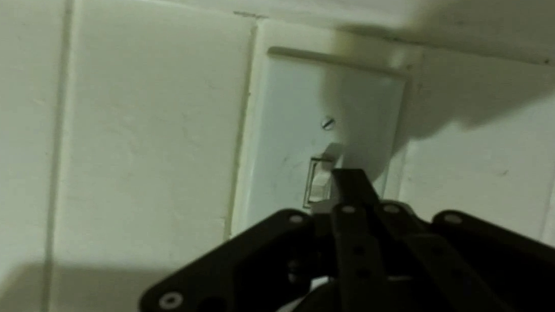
Operator: Camera-to-pale toggle near (320, 187) range, in centimeters? Format: JSON
Robot: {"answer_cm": 18.3}
Operator: What's the distance to the wall near (154, 120) from the camera position, in centimeters? Format: JSON
Robot: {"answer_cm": 17.5}
Operator: Find the depth of the surface at (208, 45). Give it in centimeters. Format: JSON
Robot: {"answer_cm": 17.3}
Operator: Could you work out the distance between the surface at (478, 181) and the wall near (154, 120), in centimeters? Format: JSON
Robot: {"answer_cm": 16.7}
